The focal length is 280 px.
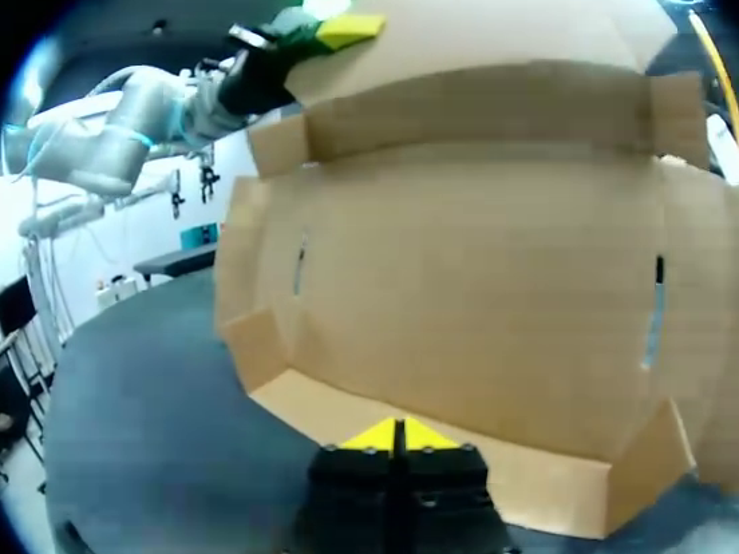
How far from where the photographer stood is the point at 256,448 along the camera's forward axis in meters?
0.108

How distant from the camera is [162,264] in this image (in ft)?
3.505

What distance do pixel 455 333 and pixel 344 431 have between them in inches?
2.75

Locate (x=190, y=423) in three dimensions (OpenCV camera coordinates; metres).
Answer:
(-0.107, 0.079, 0.121)

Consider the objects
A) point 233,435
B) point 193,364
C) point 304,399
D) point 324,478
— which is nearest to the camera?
point 324,478

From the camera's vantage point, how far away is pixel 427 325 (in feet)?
0.417

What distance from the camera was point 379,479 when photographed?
6.2 cm

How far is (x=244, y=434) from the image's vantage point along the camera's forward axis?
4.61 inches

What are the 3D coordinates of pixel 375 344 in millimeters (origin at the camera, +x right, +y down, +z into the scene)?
(3, 35, 144)

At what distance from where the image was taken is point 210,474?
0.089 meters

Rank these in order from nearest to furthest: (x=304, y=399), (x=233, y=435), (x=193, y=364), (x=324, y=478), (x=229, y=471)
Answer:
(x=324, y=478) → (x=229, y=471) → (x=233, y=435) → (x=304, y=399) → (x=193, y=364)

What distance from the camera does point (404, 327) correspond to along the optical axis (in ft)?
0.440

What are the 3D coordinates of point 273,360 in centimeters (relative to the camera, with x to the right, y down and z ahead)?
(-6.4, 5.3, 17.1)

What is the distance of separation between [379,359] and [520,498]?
97mm

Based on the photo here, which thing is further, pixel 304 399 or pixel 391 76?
pixel 304 399

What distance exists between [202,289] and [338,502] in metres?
0.475

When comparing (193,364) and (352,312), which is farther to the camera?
(193,364)

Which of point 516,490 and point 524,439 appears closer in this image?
point 516,490

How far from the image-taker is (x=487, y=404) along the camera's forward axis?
0.107m

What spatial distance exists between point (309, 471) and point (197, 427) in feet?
0.327

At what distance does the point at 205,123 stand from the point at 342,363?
31.8cm

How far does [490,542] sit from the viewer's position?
1.37 inches
